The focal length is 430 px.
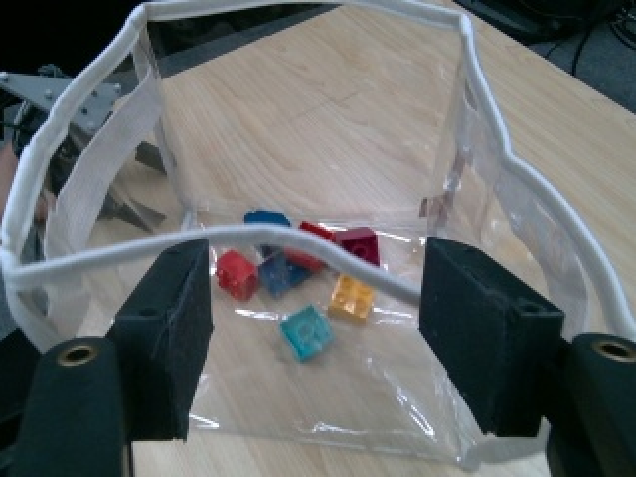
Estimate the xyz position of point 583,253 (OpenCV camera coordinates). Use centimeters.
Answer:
(9.6, 0.5, 16.6)

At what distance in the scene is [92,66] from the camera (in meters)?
0.215

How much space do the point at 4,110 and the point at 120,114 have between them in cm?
17.4

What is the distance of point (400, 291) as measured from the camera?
5.92 inches

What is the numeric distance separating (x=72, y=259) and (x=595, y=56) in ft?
6.186

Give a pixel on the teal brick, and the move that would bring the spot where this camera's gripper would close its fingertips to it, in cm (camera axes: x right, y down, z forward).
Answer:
(307,330), offset (-0.8, 6.7, 23.2)

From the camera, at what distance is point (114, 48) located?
0.734 ft

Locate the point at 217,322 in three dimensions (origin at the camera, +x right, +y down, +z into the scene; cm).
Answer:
(-8.5, 7.1, 35.7)

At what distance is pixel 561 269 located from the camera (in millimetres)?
186

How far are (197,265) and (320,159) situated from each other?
37.5 centimetres

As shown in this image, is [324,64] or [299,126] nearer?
[299,126]

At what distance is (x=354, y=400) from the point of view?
1.074 ft

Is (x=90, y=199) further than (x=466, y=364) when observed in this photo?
Yes

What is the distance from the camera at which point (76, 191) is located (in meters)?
0.233

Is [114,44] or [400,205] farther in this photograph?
[400,205]

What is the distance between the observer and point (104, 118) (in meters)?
0.317

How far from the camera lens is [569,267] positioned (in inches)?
7.02

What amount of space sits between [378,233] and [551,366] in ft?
1.101
